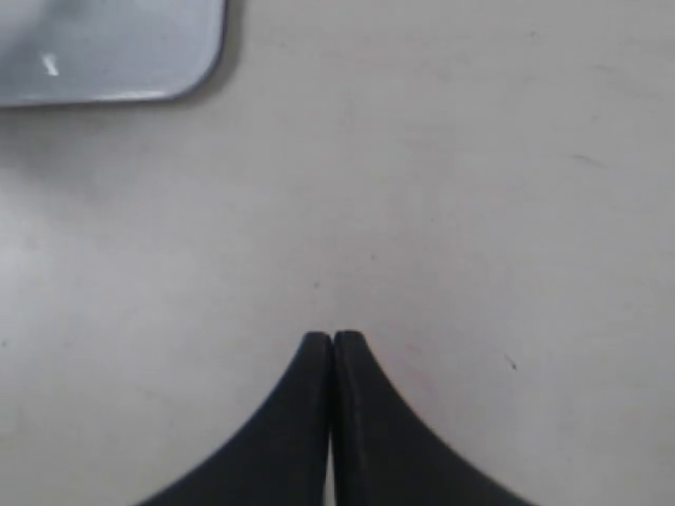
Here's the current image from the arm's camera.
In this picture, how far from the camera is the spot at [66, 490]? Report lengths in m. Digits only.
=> 0.265
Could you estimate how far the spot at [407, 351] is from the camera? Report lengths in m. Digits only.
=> 0.237
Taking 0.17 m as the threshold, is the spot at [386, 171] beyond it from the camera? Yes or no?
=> yes
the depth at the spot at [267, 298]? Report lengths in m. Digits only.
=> 0.258
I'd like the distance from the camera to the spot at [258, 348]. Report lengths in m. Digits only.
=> 0.254
